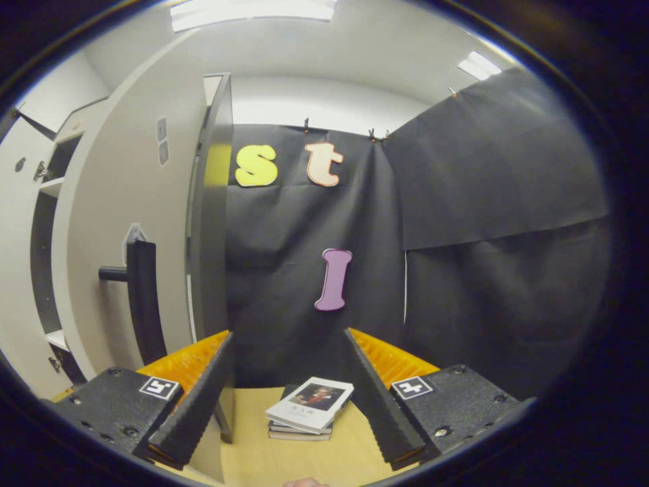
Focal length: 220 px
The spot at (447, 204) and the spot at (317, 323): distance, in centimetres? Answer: It comes to 74.2cm.
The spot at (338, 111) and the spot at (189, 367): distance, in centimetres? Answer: It comes to 137.3cm.
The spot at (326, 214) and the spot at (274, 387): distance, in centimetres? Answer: It comes to 90.7cm.
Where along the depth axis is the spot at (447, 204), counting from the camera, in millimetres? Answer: Estimated at 721mm.
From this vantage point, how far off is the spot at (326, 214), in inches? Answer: Roughly 35.8in.
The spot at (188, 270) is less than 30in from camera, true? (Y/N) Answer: Y
